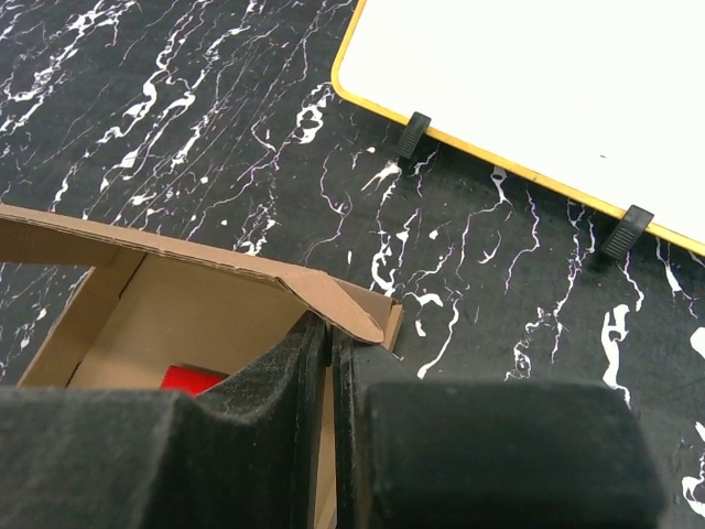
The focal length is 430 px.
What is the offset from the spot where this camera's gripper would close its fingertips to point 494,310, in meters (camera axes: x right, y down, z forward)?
(0.095, 0.009, 0.117)

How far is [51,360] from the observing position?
0.269m

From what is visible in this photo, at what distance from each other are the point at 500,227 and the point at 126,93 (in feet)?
1.210

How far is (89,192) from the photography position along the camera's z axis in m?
0.360

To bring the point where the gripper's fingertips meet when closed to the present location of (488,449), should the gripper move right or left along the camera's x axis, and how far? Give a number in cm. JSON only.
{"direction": "right", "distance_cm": 1.8}

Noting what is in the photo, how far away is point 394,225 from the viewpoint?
0.304 metres

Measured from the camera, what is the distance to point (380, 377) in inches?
3.35

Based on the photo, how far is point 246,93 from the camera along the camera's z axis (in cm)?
38.9

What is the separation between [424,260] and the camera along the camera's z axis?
288 mm

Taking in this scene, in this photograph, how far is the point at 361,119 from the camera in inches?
13.92

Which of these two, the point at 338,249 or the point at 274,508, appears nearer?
the point at 274,508

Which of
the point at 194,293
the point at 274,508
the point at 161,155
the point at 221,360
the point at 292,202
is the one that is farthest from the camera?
the point at 161,155

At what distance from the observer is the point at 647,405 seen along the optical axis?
23.0cm

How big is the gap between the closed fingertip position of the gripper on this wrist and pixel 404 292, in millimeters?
137

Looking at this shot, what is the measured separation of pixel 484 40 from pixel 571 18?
0.169 ft

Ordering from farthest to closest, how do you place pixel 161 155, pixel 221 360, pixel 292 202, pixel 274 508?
pixel 161 155 → pixel 292 202 → pixel 221 360 → pixel 274 508

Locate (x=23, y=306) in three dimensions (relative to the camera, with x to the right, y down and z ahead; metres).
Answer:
(-0.244, 0.028, 0.317)

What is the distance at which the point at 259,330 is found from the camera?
0.275 metres

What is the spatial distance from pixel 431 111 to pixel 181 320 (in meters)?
0.221

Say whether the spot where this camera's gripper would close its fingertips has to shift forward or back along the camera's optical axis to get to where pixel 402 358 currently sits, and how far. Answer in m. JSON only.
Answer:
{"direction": "forward", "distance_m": 0.111}

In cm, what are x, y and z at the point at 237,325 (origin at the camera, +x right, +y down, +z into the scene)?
(-7.4, 3.7, 27.8)

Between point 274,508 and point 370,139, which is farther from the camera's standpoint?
point 370,139

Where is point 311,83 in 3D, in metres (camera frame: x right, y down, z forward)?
(-0.037, -0.164, 0.382)

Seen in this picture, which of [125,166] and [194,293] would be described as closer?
[194,293]

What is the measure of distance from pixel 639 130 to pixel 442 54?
0.435 feet

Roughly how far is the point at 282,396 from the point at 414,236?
0.232 meters

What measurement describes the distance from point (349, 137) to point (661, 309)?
24.4cm
